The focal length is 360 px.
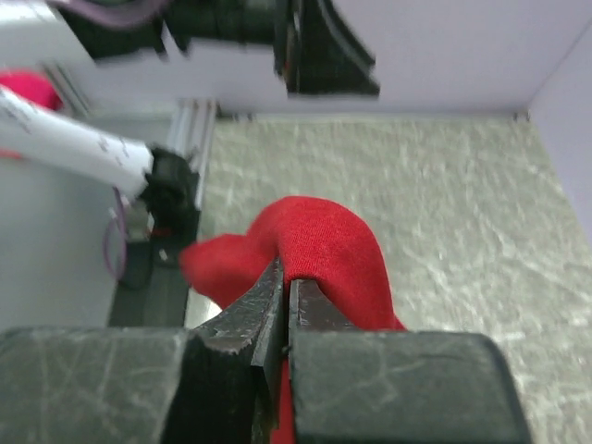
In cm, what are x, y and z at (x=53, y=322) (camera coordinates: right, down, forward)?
(-39.7, 16.2, 57.1)

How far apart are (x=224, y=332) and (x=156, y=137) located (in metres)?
0.79

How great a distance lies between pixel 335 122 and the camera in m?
0.80

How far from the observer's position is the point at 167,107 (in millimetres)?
815

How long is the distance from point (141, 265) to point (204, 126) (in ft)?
1.09

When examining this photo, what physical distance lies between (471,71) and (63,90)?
33.93 inches

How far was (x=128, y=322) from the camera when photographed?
569 millimetres

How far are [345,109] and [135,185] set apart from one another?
1.616ft

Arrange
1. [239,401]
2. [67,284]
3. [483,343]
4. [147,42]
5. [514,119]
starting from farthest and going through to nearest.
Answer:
[514,119], [67,284], [147,42], [239,401], [483,343]

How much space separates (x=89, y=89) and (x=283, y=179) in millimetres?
477

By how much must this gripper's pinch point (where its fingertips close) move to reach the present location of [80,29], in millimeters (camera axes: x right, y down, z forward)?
(-196, -190, 175)

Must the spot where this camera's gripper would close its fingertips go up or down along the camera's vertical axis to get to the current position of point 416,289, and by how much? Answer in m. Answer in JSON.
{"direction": "down", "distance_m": 0.098}

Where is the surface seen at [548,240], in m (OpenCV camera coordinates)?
(0.443, 0.038, 0.652)

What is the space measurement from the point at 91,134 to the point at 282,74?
0.31 meters

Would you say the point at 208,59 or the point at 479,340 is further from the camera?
the point at 208,59

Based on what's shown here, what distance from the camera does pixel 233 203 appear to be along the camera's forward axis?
0.69 metres

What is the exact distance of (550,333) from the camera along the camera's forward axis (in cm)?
56.9

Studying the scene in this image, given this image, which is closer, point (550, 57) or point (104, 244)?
point (104, 244)

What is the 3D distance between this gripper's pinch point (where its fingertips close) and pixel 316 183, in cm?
57.1

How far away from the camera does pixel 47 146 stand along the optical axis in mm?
459

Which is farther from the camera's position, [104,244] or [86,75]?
[86,75]

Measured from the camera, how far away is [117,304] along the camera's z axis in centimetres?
58.4

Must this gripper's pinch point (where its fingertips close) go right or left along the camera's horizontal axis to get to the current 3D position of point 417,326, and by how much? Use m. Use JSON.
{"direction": "right", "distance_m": 0.186}

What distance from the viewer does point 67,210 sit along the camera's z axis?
0.68 m

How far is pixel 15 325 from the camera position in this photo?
0.56 metres

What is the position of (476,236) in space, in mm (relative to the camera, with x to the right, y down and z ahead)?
(314, 29, 656)

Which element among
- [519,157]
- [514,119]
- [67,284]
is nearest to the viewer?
[67,284]
